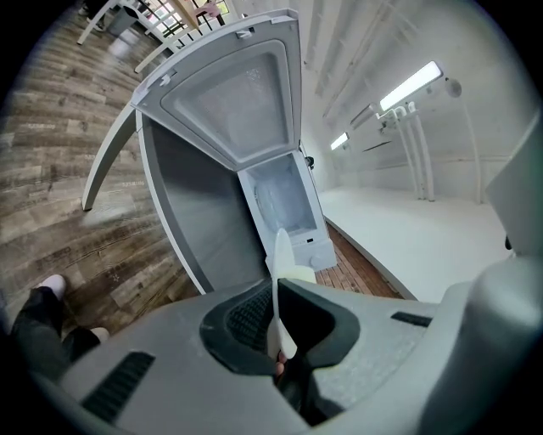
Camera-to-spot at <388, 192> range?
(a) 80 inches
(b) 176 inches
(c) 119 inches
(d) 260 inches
(a) 80 inches
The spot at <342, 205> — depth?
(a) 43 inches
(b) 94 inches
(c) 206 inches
(b) 94 inches
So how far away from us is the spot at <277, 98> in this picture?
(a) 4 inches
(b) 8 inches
(b) 8 inches
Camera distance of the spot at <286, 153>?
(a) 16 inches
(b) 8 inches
(a) 16 inches
